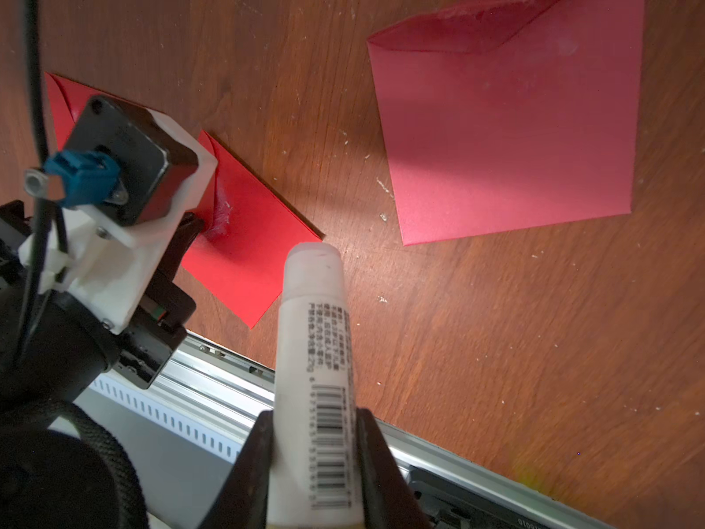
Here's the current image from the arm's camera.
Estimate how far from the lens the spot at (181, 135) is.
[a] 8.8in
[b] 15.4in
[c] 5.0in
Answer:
[c]
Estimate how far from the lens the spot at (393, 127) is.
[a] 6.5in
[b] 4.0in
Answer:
[a]
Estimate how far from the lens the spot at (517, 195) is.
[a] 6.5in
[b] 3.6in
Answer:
[a]
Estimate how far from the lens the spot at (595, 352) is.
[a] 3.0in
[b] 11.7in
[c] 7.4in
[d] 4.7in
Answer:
[c]
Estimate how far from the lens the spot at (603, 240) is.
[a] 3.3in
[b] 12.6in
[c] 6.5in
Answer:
[c]
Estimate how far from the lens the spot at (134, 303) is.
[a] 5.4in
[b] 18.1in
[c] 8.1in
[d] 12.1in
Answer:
[a]
